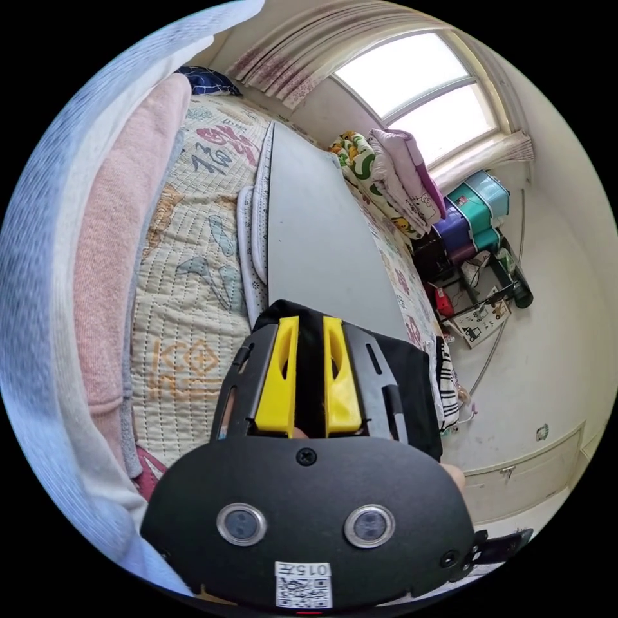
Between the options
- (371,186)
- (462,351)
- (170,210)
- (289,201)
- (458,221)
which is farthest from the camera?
(462,351)

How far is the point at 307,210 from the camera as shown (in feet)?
1.173

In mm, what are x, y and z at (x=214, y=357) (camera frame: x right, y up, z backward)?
(-94, -42, -159)

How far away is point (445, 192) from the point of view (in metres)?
1.306

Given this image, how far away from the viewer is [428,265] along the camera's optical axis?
1717 millimetres

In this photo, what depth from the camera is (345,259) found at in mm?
384

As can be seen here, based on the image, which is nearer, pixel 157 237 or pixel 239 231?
pixel 157 237

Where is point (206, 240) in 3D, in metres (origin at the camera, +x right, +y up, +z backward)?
(-0.132, 0.094, -0.197)

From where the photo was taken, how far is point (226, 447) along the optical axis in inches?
1.81

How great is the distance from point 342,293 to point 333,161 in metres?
1.123

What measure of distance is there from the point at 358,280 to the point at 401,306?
318mm

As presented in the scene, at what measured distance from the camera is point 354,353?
0.089m

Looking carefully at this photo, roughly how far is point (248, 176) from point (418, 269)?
6.483 feet

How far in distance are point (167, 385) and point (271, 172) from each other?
0.442 metres

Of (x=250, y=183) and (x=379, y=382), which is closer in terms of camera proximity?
(x=379, y=382)

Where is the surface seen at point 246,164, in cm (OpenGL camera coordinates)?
(-14.6, 34.2, -31.1)

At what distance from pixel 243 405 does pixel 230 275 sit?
17.7cm

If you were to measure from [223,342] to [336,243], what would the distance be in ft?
1.050

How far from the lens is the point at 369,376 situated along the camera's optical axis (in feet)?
0.255

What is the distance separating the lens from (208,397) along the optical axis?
140mm

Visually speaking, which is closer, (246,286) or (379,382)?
(379,382)

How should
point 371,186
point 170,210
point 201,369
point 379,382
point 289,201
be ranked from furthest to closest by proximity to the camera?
point 371,186 → point 289,201 → point 170,210 → point 201,369 → point 379,382

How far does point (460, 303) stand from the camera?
1814 millimetres
